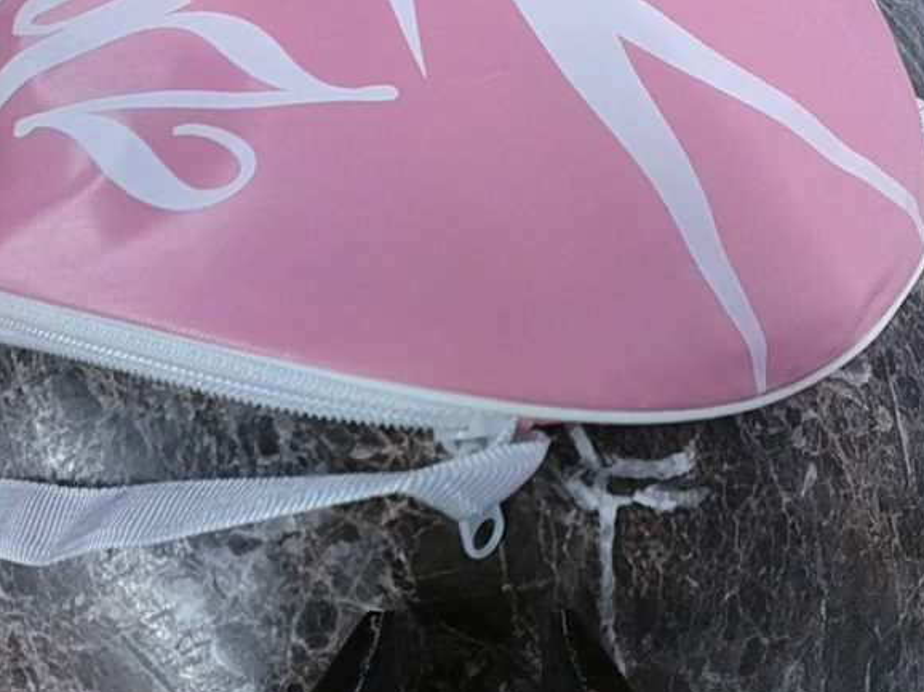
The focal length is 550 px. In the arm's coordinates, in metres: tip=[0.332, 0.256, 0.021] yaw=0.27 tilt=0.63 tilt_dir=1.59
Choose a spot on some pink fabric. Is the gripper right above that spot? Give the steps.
Pink fabric: at (458, 235)
Going straight down, the gripper lands at: (463, 619)
Offset right in the image ≈ -0.004 m
Offset up in the image ≈ 0.074 m
Image right, in the arm's axes = (cos(yaw), sin(yaw)) = (cos(0.27), sin(0.27)) = (0.964, 0.267)
Image up, in the arm's axes = (-sin(yaw), cos(yaw)) = (-0.267, 0.964)
Move = offset right · image right + offset up · image up = -0.004 · (0.964, 0.267) + 0.074 · (-0.267, 0.964) = (-0.024, 0.070) m
New position = tip + move = (0.332, 0.256) + (-0.024, 0.070) = (0.308, 0.326) m
Length of the move = √((-0.024)² + 0.070²) = 0.074 m
Lined up (within 0.02 m)? 0.074 ≥ 0.02, so no
